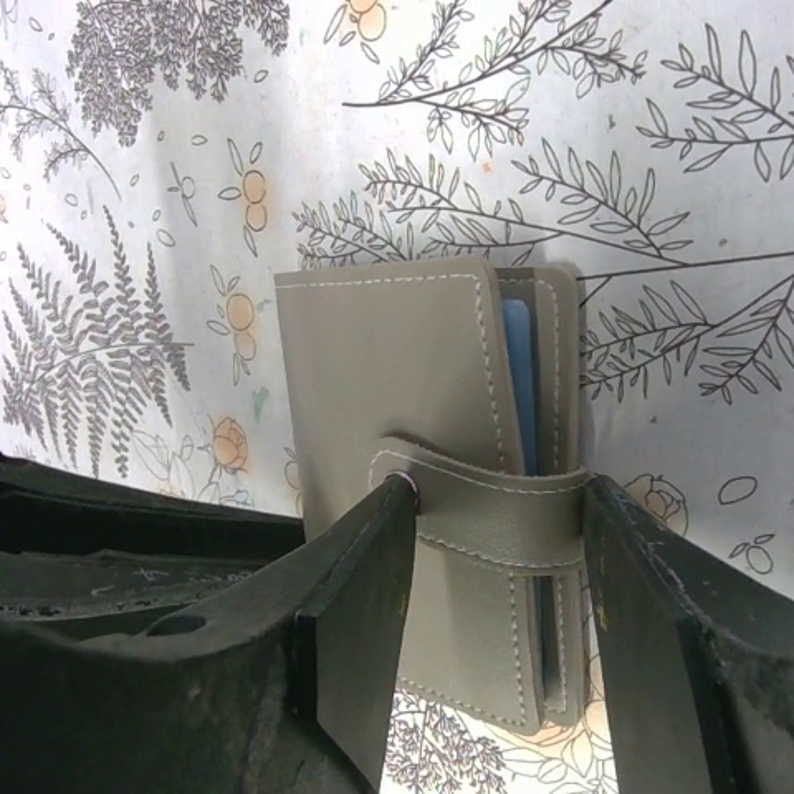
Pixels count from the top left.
Query: How far must I translate sideways so my jaws align with the blue credit card seen at (518, 318) in centimetres?
Result: 0.4 centimetres to the right.
Query: side-to-side offset of the card holder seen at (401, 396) from fingertips
Answer in centimetres.
Result: 2.1 centimetres to the left.
Query: Determine if the end effector, advanced 3.9 centimetres along its pointing direction, would still be short of the blue credit card seen at (518, 318).
Result: No.
Query: Tell me the along-axis distance from the gripper's tips to the card holder. Answer in centimetres.
Result: 1.9 centimetres.
